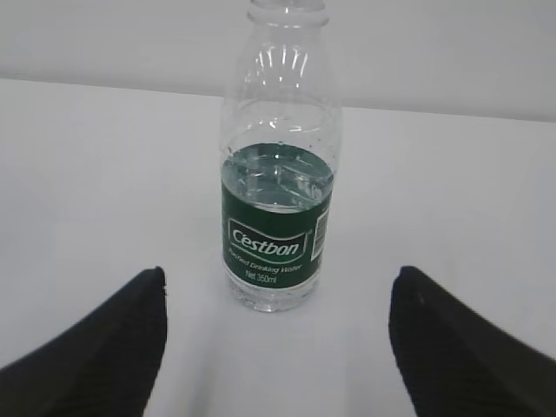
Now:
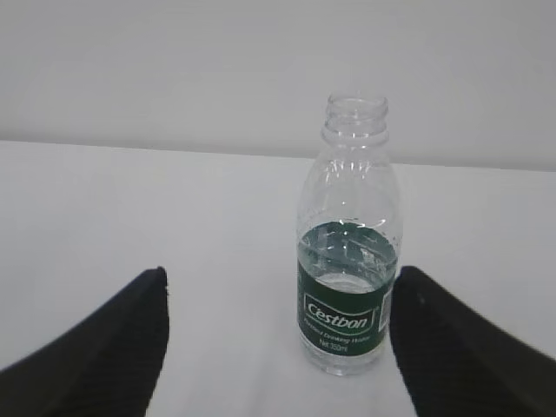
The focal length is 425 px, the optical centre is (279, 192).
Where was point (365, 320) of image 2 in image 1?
[296, 245]
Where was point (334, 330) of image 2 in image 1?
[262, 259]
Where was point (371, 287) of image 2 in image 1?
[303, 206]
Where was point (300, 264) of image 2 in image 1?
[223, 185]
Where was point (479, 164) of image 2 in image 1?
[419, 109]
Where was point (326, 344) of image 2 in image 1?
[252, 276]
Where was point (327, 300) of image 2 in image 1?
[254, 223]
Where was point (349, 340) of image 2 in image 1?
[278, 270]
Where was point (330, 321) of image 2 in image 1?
[257, 248]
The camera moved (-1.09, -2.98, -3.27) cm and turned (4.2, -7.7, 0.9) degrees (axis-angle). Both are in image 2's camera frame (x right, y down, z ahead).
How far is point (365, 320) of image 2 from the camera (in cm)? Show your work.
In image 1: (296, 245)
Lens distortion: small
Without the rotation = (296, 245) rotated by (-4.2, 7.7, -0.9) degrees = (356, 277)
Shift in y = 277 − 320 = -43 px
Pixels from centre = 277 − 192 = 85 px
Depth = (focal length × move down − pixels from centre × move ahead) ÷ shift = (425 × (-2.98) − 85 × (-3.27)) ÷ (-43) = (-1266.5 − (-277.95)) ÷ (-43) = -988.55 ÷ (-43) = 23.0 cm
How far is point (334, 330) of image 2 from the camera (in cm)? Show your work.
In image 1: (262, 259)
Lens distortion: small
Without the rotation = (262, 259) rotated by (-4.2, 7.7, -0.9) degrees = (321, 292)
Shift in y = 292 − 330 = -38 px
Pixels from centre = 292 − 192 = 100 px
Depth = (focal length × move down − pixels from centre × move ahead) ÷ shift = (425 × (-2.98) − 100 × (-3.27)) ÷ (-38) = (-1266.5 − (-327)) ÷ (-38) = -939.5 ÷ (-38) = 24.7 cm
